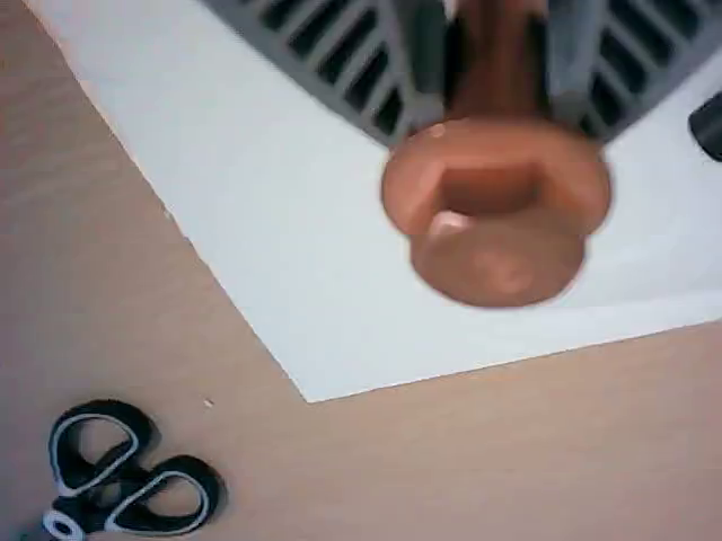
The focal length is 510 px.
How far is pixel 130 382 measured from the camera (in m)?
0.255

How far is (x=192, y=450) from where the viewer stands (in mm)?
264

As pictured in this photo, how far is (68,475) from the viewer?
0.251m

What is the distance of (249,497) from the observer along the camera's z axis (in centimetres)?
27.1

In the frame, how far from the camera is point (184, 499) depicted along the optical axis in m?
0.260

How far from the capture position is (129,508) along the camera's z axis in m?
0.252

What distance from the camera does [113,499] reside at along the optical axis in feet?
0.825

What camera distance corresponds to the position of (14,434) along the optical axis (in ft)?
0.868
